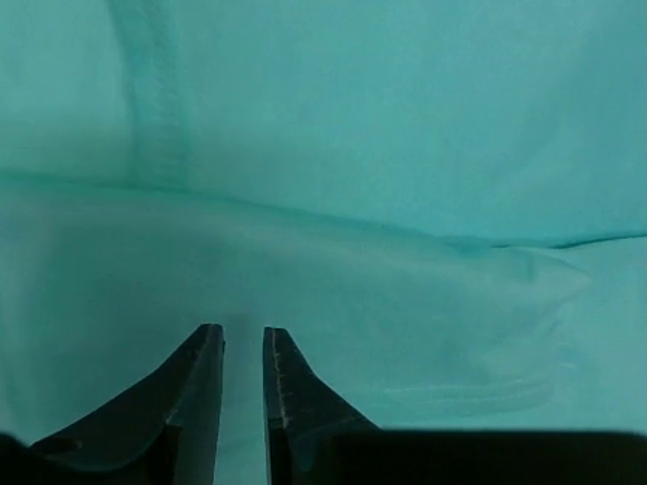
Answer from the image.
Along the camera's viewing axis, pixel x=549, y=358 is 198 millimetres out.
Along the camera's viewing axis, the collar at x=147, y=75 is 145 millimetres out.
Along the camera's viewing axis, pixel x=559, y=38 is 170 millimetres out.
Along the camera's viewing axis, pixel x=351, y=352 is 180 millimetres out.
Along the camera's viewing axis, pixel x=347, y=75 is 159 millimetres out.
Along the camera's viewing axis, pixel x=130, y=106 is 147 millimetres out.
